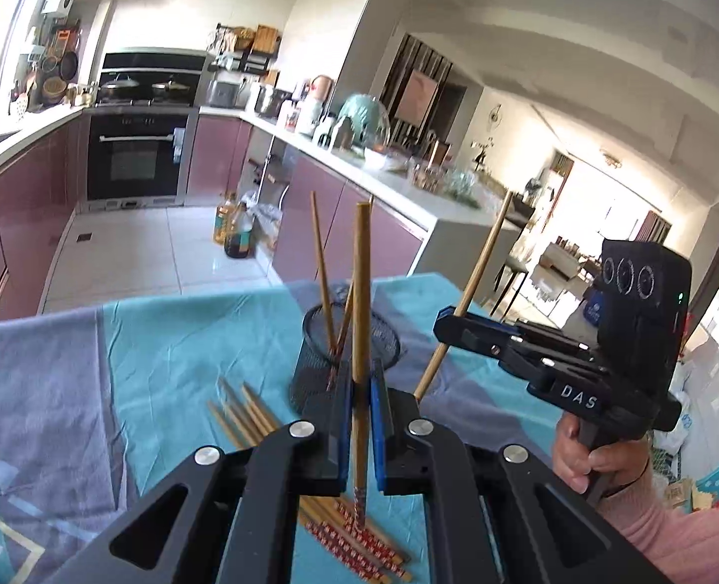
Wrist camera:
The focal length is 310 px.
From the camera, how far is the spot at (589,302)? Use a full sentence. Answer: Judging by eye, the spot at (589,302) is 10.0 feet from the camera.
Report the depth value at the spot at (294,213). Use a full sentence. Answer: Looking through the camera, the spot at (294,213) is about 4.5 feet away.
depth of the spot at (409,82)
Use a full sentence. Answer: The spot at (409,82) has a depth from the camera of 10.1 feet.
